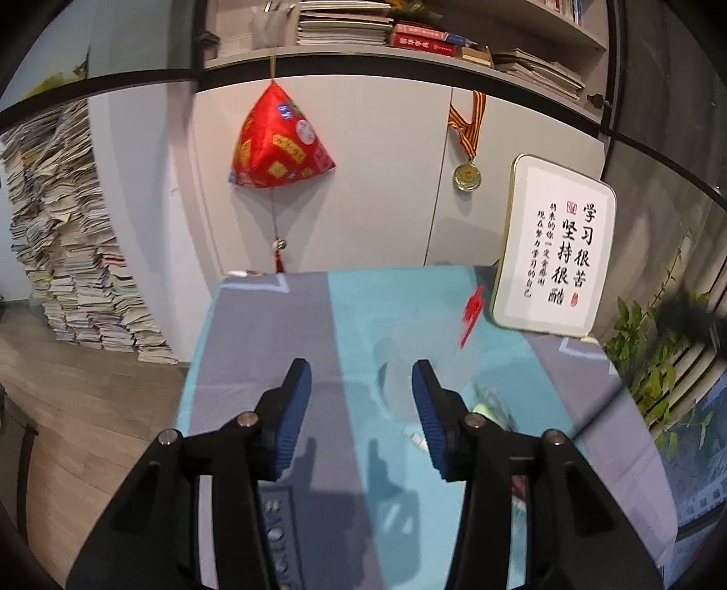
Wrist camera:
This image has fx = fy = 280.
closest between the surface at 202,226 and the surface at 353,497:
The surface at 353,497.
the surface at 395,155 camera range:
51.7 cm.
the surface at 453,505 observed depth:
18.7 cm.
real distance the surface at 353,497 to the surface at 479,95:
68.4 cm.
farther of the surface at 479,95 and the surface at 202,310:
The surface at 202,310.
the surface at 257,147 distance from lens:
34.1 cm.
